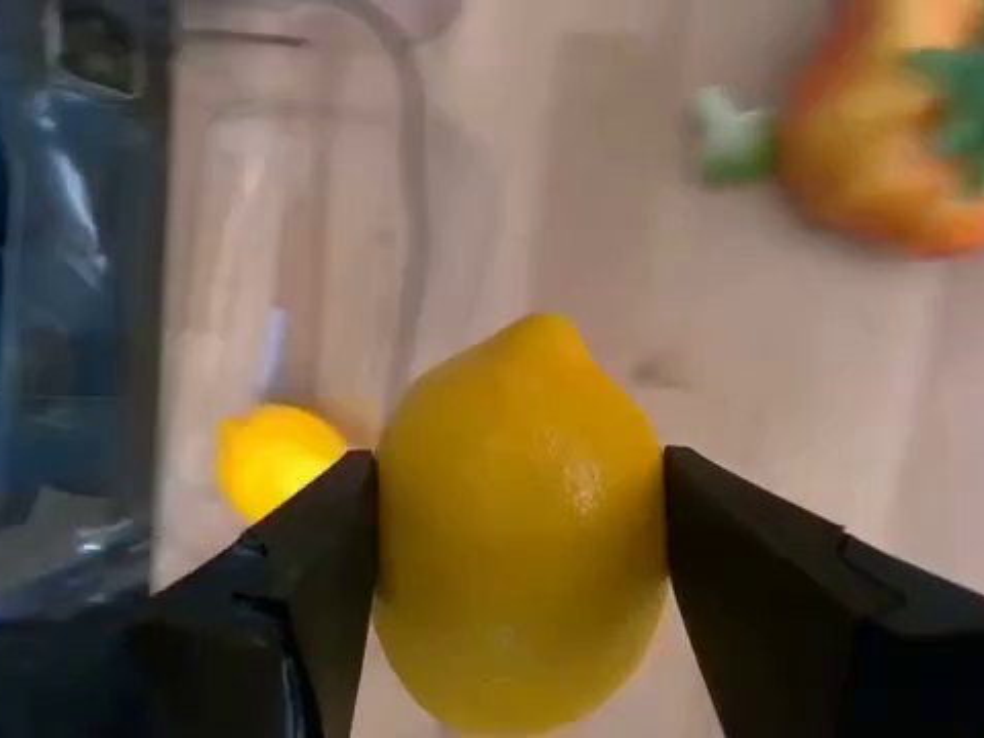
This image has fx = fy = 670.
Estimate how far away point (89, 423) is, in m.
0.329
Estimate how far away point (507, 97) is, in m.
0.268
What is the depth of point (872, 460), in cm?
23.6
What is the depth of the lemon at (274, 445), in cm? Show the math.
Physical span ≈ 4.9 cm
Edge pixels: (220, 487), (315, 415)
Span in pixels = √((315 − 220)² + (487 − 415)²) = 119 px
Depth = focal length × physical span / span in pixels = 670 × 4.9 / 119 = 27.6 cm
